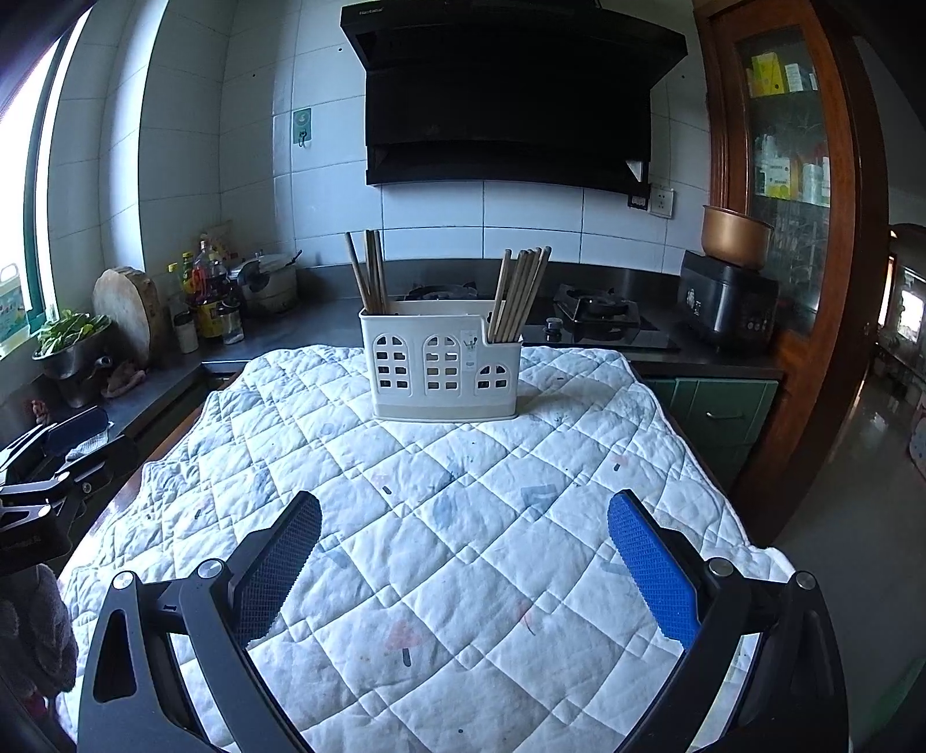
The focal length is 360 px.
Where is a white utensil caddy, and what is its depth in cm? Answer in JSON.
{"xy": [432, 364], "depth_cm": 43.0}
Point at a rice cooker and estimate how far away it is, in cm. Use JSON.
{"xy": [265, 278], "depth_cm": 92.2}
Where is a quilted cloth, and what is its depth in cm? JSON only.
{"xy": [464, 607], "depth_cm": 24.0}
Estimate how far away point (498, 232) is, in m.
1.08
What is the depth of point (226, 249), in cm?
104.1
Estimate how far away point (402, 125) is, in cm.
83.4
